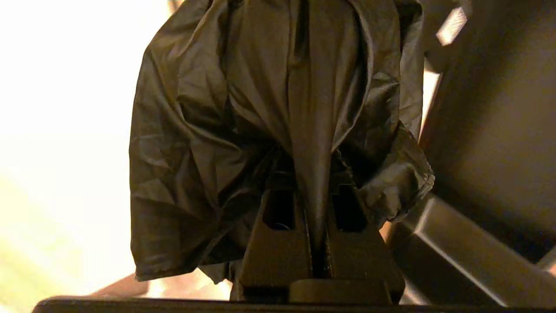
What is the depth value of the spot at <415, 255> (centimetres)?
78.1 centimeters
